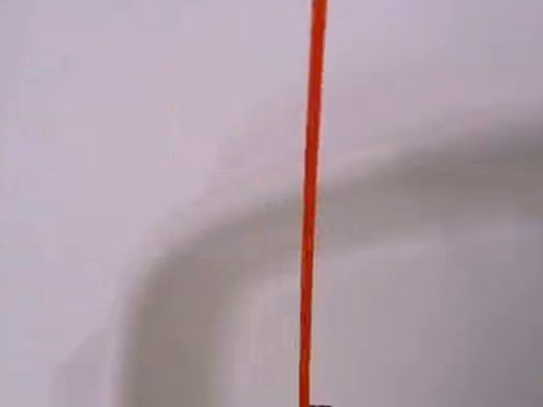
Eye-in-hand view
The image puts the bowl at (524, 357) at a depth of 17 cm.
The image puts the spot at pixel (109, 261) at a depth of 26 cm.
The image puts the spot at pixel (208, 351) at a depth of 22 cm.
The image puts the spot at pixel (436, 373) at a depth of 18 cm.
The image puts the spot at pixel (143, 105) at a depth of 27 cm.
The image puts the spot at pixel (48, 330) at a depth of 27 cm.
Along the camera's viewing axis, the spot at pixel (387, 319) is 19 cm out.
